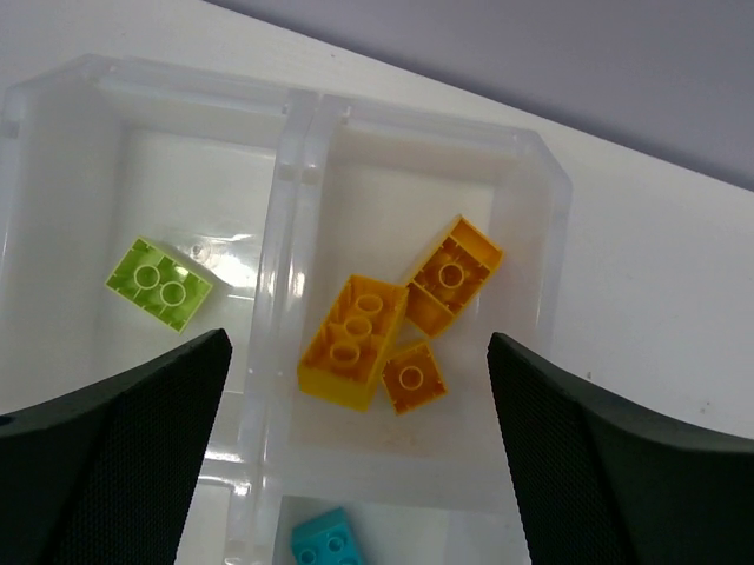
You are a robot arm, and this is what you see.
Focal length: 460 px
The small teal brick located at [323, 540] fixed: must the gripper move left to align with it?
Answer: Yep.
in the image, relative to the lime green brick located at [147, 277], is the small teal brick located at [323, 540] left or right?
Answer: Right.
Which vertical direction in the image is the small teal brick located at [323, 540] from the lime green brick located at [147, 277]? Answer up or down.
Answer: Down.
